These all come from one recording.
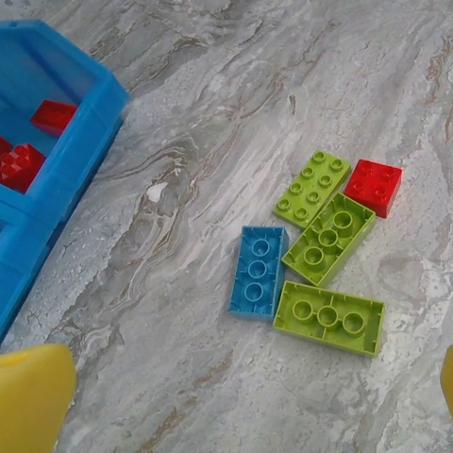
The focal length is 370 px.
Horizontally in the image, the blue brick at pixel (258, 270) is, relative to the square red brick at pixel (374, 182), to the left.
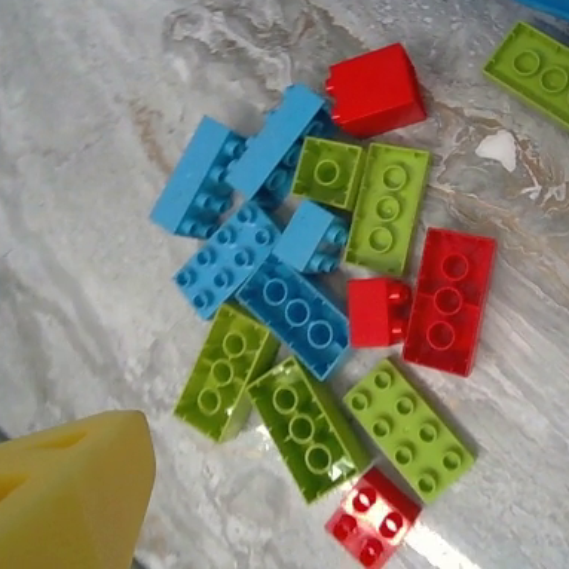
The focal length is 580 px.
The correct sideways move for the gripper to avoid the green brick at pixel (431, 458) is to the left.
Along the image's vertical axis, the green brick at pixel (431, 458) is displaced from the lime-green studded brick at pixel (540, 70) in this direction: down.
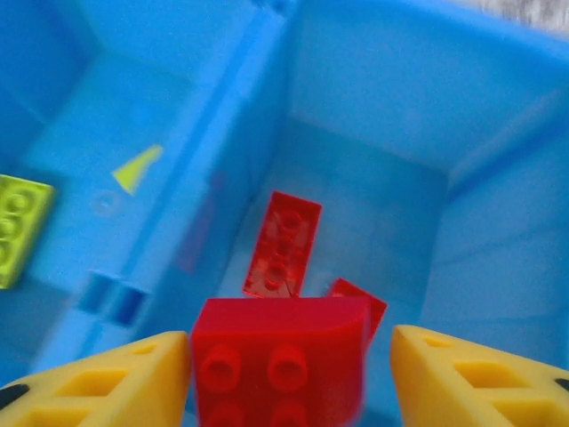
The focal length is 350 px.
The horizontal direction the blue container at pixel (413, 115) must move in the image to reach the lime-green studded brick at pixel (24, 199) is left.
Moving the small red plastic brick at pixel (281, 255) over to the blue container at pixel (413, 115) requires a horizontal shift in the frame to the right.
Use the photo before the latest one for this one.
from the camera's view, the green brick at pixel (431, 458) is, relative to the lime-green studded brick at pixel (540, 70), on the left.
